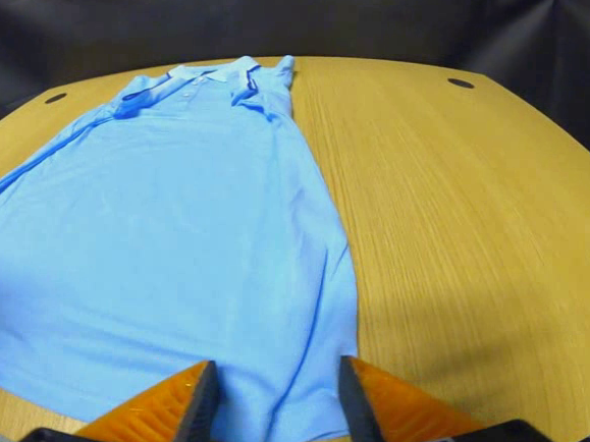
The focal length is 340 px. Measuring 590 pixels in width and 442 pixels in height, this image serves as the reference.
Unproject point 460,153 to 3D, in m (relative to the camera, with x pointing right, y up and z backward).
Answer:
(0.182, 0.086, -0.319)

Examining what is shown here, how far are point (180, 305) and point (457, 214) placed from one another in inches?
8.65

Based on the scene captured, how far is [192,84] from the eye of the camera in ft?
1.54

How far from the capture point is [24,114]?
0.48m

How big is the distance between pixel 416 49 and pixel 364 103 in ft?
1.26

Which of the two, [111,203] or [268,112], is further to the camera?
[268,112]

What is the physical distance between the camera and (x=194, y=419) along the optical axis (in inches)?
3.45

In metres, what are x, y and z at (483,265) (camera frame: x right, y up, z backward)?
(0.136, -0.034, -0.203)

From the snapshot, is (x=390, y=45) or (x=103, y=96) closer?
(x=103, y=96)

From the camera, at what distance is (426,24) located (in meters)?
0.56

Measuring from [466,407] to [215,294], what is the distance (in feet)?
0.54

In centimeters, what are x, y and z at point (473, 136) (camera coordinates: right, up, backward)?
(22.5, 12.1, -35.3)

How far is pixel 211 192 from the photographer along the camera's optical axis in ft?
0.84

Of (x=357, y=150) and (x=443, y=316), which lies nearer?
(x=443, y=316)

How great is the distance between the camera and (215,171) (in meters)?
0.28

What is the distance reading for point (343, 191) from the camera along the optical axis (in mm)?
262

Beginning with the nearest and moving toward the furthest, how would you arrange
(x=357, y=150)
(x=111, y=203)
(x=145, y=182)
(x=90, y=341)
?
(x=90, y=341) → (x=111, y=203) → (x=145, y=182) → (x=357, y=150)

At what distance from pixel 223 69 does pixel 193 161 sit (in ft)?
1.09

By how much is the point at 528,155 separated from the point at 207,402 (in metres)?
0.44

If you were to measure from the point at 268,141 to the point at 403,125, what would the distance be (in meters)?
0.17

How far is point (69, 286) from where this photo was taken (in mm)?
180

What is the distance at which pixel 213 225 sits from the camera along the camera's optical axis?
22.8 cm

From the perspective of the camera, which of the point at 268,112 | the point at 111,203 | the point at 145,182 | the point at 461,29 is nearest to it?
the point at 111,203
